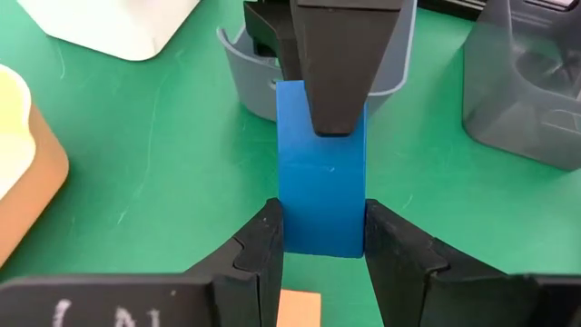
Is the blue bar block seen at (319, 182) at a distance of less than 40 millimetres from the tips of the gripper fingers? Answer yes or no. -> yes
